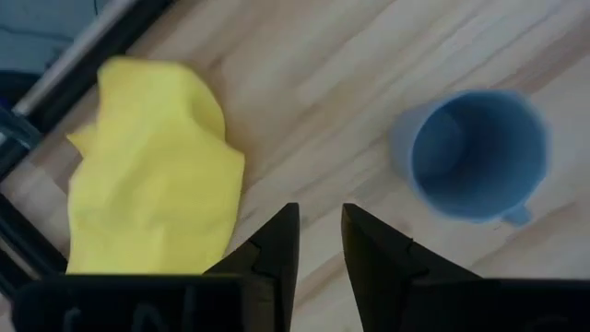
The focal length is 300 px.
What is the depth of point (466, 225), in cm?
30.1
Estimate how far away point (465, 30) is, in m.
0.267
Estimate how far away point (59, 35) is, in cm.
29.3
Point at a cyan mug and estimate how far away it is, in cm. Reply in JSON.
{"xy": [467, 141], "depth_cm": 27.4}
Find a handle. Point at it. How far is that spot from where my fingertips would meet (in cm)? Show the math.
Where the fingertips would meet: at (324, 220), depth ≈ 11.0 cm
Handle: at (517, 217), depth ≈ 21.4 cm
Forward = object depth - fingertip depth = 21.4 - 11.0 = 10.4 cm
Right of the fingertips ≈ 15.0 cm
Down from the fingertips ≈ 1.6 cm
Distance = √(forward² + right² + down²) = √(10.4² + 15.0² + 1.6²) = 18.3 cm
